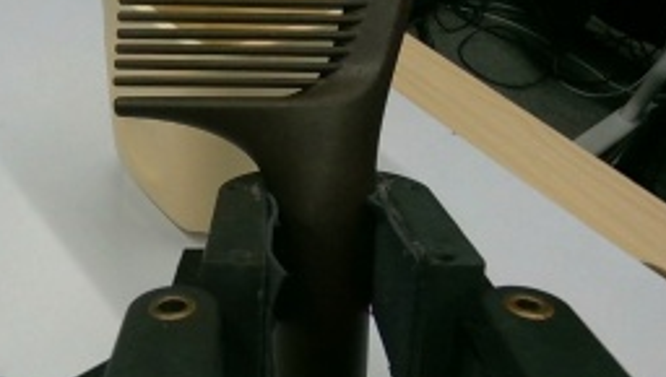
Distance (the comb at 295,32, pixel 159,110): 0.02 m
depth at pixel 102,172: 0.29 m
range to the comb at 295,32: 0.08 m
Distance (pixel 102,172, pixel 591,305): 0.26 m
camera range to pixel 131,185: 0.29 m
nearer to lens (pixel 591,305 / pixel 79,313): pixel 79,313
